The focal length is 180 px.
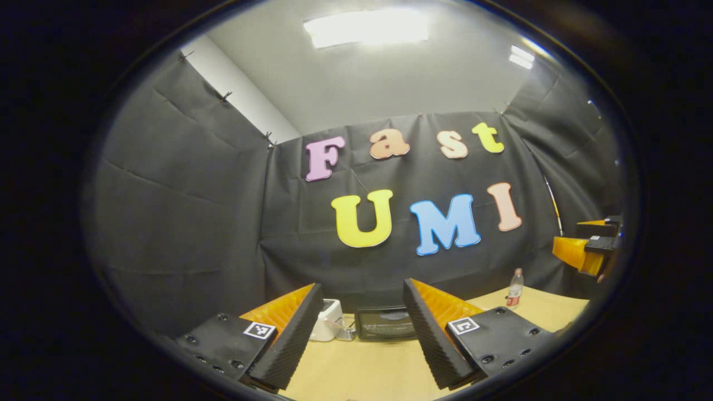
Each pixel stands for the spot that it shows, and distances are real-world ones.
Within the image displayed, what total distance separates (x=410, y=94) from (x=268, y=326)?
2950mm

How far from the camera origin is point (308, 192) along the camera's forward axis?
112.8 centimetres

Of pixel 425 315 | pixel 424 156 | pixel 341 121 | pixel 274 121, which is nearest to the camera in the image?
pixel 425 315

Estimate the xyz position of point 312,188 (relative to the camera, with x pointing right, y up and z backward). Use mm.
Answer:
(-293, 110, -1140)

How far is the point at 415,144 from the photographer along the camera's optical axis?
1.106 meters

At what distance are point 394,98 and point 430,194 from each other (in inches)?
86.93

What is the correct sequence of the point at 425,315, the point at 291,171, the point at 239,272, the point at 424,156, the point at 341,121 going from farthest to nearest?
the point at 341,121
the point at 291,171
the point at 424,156
the point at 239,272
the point at 425,315

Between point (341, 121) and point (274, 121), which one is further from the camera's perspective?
point (341, 121)

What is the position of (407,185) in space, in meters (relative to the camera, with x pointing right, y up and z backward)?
(0.293, 0.119, -0.997)

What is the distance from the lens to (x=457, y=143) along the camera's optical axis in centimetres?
103.7

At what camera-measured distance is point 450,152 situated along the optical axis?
102.2 cm

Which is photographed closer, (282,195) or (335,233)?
(335,233)

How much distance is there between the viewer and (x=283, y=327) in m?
0.072

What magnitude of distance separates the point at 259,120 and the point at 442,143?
2448mm

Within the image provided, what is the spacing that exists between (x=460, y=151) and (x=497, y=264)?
0.839m

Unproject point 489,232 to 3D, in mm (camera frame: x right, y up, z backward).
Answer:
(727, -182, -769)

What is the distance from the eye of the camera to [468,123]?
1.082 metres

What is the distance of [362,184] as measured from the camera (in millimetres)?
1063

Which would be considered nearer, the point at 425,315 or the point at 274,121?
the point at 425,315

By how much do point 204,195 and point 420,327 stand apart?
1.036 metres

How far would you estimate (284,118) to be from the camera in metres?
2.736

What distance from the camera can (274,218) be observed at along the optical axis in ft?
3.467

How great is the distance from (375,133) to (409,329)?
1.337 metres
